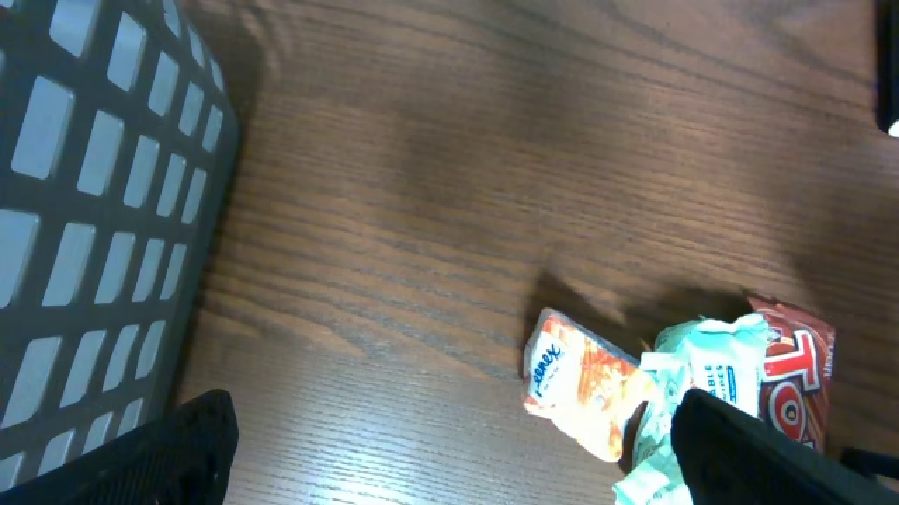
> How far forward of the tool tip is the red snack packet at 794,399, along the tool axis (inches)? Answer in JSON.
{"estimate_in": 4.3}
> Find the left/right offset of the red snack packet at 794,399 relative to the tips of the gripper. I need it in inches. Answer in JSON. Positive means left.
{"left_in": -7.1}
